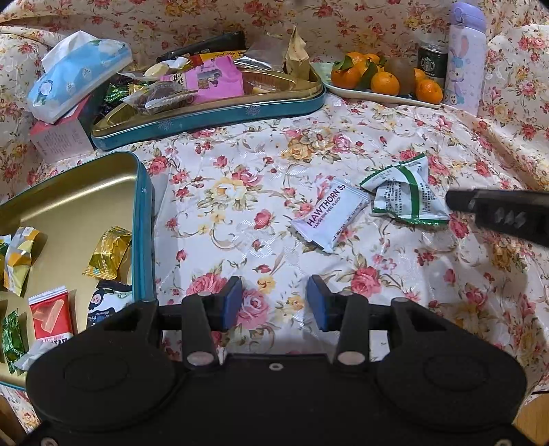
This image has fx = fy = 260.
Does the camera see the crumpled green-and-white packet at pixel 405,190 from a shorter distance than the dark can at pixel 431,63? Yes
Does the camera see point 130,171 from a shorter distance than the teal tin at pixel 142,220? No
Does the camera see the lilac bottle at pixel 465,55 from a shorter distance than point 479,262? No
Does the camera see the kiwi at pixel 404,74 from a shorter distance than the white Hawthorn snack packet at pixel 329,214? No
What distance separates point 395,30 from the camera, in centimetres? Looks like 29.6 cm.
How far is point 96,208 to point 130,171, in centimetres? approx 5.0 cm
